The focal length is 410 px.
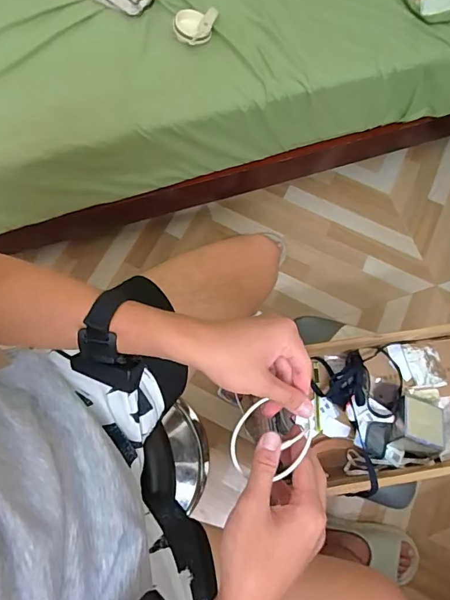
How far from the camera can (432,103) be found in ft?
3.440

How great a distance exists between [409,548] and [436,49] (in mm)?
1243

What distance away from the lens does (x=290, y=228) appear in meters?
1.363

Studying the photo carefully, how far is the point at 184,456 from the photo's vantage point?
1.202m

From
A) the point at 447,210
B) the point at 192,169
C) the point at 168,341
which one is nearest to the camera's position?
the point at 168,341

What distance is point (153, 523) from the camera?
1.659 ft

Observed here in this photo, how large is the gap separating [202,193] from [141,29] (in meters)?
0.414

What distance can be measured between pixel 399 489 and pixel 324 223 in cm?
82.6

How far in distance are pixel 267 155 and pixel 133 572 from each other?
93.4 cm

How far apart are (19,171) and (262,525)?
0.839m

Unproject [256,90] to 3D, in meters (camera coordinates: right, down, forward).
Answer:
(0.073, -0.474, 0.879)

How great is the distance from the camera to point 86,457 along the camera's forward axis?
1.461 feet

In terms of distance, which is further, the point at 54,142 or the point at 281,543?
the point at 54,142

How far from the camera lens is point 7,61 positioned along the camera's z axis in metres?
0.879

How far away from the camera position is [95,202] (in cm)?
102.6

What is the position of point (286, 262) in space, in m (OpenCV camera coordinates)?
(0.207, -0.133, 1.339)

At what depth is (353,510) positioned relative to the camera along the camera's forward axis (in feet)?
3.702

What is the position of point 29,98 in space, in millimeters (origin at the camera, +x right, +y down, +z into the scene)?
(-420, -440, 868)

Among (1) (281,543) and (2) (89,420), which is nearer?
(1) (281,543)

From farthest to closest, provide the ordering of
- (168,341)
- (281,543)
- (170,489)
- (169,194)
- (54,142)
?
1. (169,194)
2. (54,142)
3. (170,489)
4. (168,341)
5. (281,543)

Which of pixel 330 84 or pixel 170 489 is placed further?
pixel 330 84

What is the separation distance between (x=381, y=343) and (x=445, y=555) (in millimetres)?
744

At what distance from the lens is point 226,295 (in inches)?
24.09
